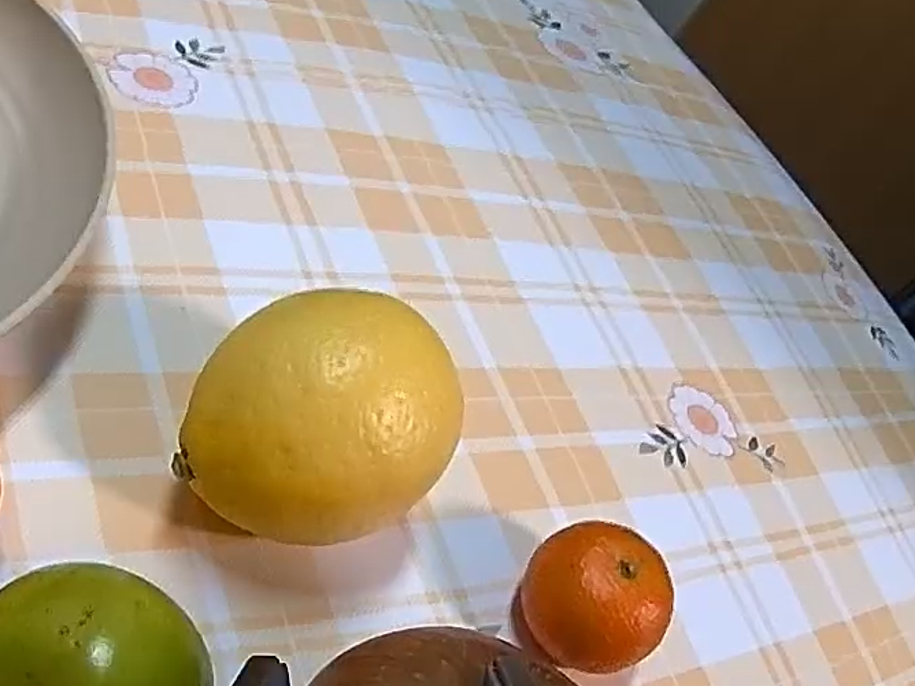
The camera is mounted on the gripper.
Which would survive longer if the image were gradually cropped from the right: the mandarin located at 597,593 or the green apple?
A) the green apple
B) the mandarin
A
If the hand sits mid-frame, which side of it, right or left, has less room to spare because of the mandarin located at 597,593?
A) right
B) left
A
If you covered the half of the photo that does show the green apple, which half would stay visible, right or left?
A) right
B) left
A
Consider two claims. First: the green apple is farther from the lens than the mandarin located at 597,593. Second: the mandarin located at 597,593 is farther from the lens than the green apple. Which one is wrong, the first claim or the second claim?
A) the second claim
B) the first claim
B
